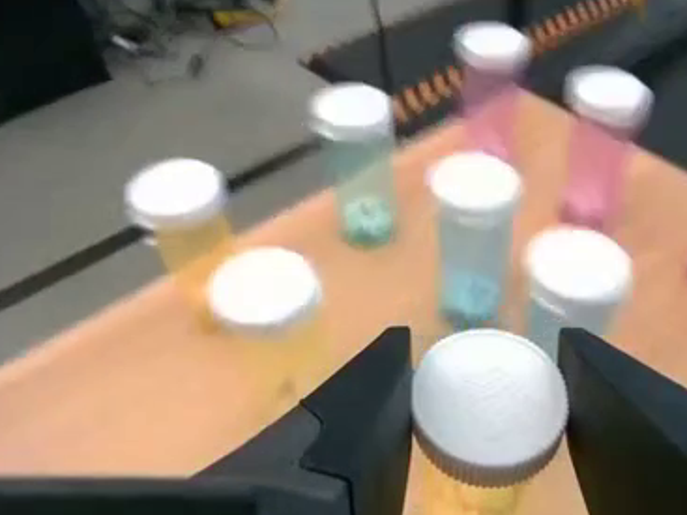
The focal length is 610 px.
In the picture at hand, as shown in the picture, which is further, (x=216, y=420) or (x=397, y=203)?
(x=397, y=203)

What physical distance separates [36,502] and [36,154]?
7.001 feet

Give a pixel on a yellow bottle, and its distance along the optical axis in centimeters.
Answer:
[483, 476], 9.1 centimeters

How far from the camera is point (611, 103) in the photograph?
0.662ft

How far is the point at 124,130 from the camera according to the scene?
1.984 meters

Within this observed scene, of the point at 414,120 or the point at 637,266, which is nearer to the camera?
the point at 637,266

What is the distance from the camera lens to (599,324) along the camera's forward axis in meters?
0.157

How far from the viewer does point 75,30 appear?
6.827ft

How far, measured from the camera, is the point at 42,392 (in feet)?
0.719

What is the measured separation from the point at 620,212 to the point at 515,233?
0.160 ft

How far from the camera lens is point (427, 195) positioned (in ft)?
0.889

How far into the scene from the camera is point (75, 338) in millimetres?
235

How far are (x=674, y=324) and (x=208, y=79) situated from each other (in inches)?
83.06

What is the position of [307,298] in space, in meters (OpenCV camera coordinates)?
(-0.009, 0.011, 0.161)

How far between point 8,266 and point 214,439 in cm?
162.0

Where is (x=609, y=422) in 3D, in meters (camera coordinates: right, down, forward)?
(0.036, 0.022, 0.077)

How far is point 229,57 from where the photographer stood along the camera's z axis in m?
2.239

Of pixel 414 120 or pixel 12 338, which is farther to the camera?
pixel 414 120
